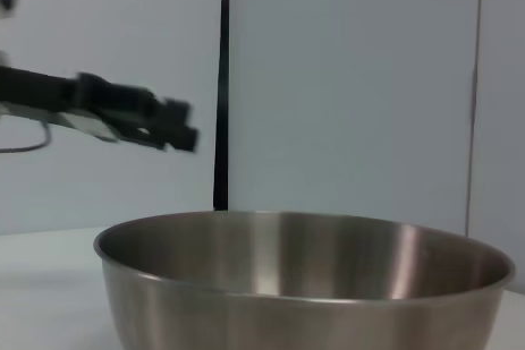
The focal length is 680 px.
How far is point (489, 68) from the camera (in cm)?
64.7
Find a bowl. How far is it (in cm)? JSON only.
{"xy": [299, 323], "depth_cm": 27.0}
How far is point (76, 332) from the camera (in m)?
0.497
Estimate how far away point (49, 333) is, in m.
0.496
